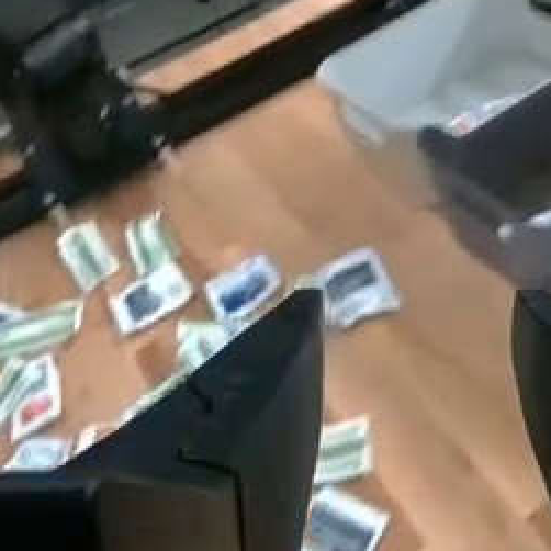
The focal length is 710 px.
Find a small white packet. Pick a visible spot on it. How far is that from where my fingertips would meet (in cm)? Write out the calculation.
Where the fingertips would meet: at (430, 314), depth: about 10.9 cm
Small white packet: at (159, 293), depth: about 51.9 cm
Forward = object depth - fingertip depth = 51.9 - 10.9 = 41.0 cm
Right of the fingertips: about -15.8 cm
Down from the fingertips: about 5.4 cm
Total distance = sqrt(forward^2 + right^2 + down^2) = sqrt(41.0^2 + (-15.8)^2 + 5.4^2) = 44.3 cm
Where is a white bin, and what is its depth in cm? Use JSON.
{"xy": [490, 40], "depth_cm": 62.7}
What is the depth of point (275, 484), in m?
0.07
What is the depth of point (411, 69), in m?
0.60
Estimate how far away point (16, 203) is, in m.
0.63
